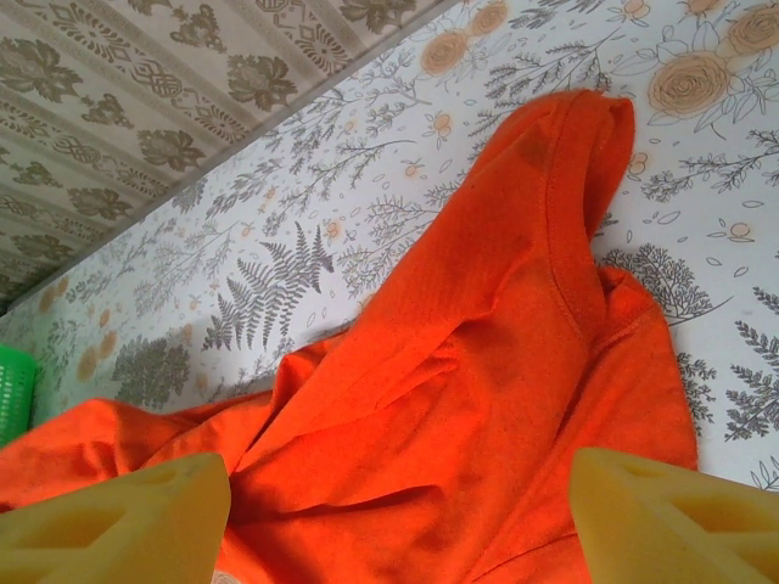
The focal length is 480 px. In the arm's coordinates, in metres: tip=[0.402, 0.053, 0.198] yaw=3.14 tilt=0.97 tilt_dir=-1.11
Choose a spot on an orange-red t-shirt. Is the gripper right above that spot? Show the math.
Orange-red t-shirt: pixel (486, 353)
Spot straight below the gripper: (594, 477)
Offset right in the image ≈ -0.037 m
Offset up in the image ≈ 0.062 m
Image right, in the arm's axes = (cos(yaw), sin(yaw)) = (cos(3.14), sin(3.14)) = (-1.000, 0.002)
Image up, in the arm's axes = (-sin(yaw), cos(yaw)) = (-0.002, -1.000)
Move = offset right * image right + offset up * image up = -0.037 * (-1.000, 0.002) + 0.062 * (-0.002, -1.000) = (0.037, -0.062) m
Goal = tip + move = (0.402, 0.053) + (0.037, -0.062) = (0.439, -0.009) m
Length of the move = sqrt(0.037^2 + (-0.062)^2) = 0.072 m
Lined up (within 0.02 m)? 0.072 >= 0.02, so no
